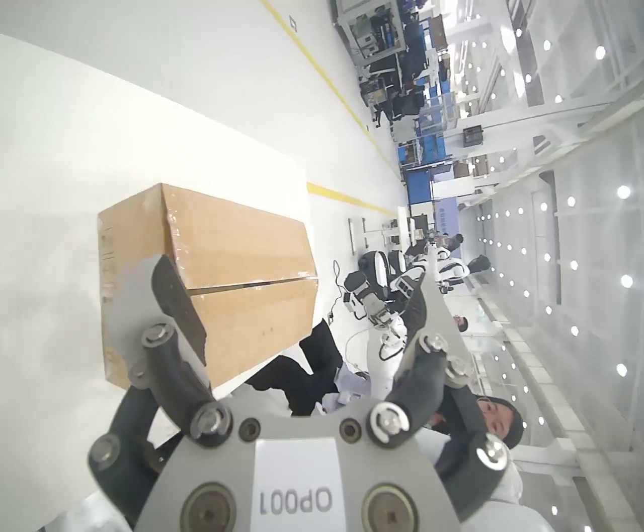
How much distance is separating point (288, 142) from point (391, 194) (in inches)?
185.68

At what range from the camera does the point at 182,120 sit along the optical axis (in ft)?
1.501

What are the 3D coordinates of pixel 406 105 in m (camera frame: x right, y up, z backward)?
(2.188, 3.408, -5.100)

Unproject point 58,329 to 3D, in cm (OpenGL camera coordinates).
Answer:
(-30.9, -8.4, -28.0)

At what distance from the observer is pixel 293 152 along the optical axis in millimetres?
2053

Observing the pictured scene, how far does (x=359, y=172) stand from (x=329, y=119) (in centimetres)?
109.0

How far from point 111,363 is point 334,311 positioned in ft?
7.709

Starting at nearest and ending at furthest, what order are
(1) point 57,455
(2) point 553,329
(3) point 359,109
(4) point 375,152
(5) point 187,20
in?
(1) point 57,455
(5) point 187,20
(3) point 359,109
(4) point 375,152
(2) point 553,329

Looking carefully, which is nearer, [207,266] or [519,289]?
[207,266]

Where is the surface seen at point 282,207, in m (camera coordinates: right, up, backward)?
(-0.074, 0.169, -0.749)

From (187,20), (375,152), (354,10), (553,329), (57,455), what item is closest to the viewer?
(57,455)

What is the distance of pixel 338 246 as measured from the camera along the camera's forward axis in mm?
2788

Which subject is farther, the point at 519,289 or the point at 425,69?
the point at 519,289

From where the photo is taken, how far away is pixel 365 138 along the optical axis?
13.781ft

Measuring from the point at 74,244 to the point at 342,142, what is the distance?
336.6 cm

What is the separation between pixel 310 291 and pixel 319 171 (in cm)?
223.1

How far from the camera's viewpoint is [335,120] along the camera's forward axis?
3.001m

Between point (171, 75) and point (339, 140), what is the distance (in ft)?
7.580

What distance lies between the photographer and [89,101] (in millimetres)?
321

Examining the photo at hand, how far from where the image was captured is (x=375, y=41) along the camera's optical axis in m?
3.654

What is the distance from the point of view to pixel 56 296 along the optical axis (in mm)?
282

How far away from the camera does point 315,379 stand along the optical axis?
1030 millimetres

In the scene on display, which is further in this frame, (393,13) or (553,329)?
(553,329)
